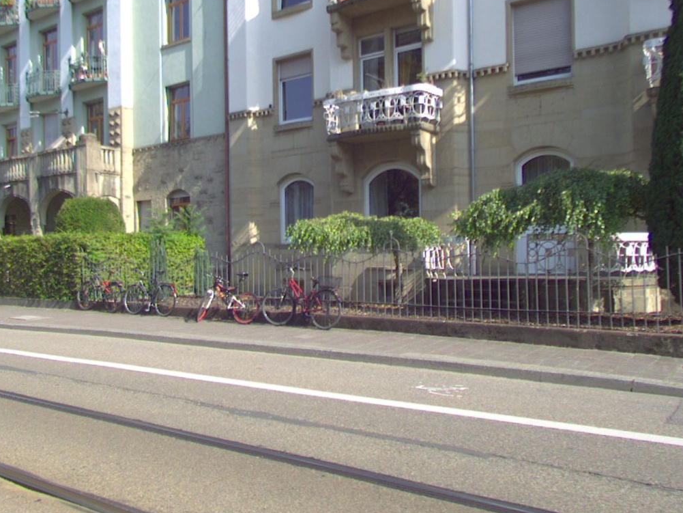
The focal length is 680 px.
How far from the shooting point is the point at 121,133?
79.8ft

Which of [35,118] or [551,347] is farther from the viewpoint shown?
[35,118]

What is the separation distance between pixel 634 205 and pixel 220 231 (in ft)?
46.3

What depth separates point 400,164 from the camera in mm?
18543

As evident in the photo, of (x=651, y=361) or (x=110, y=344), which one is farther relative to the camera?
(x=110, y=344)

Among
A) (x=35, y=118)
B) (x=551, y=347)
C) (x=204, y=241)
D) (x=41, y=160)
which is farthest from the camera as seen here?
(x=35, y=118)

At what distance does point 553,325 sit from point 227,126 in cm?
1403

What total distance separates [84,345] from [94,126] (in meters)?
17.3

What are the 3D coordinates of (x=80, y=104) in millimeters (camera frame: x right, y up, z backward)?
(-10358, 5824, -25932)

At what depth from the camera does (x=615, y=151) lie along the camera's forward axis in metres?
15.8

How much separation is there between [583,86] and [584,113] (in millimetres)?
611

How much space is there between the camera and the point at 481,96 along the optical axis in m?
17.5

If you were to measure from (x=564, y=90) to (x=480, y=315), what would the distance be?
6449mm

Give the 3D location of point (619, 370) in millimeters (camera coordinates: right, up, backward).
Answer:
(3402, -1369, -8881)

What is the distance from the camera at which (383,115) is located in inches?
795

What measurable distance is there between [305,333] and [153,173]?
14.0 metres

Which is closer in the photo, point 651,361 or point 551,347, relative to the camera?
point 651,361

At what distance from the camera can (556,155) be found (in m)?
16.7

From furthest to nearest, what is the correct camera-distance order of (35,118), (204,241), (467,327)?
(35,118) → (204,241) → (467,327)

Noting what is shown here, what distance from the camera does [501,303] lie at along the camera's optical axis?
1348cm

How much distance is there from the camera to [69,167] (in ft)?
77.6

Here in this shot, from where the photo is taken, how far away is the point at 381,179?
1971 cm

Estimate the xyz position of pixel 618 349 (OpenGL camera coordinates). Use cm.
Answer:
(381, -125, -1000)
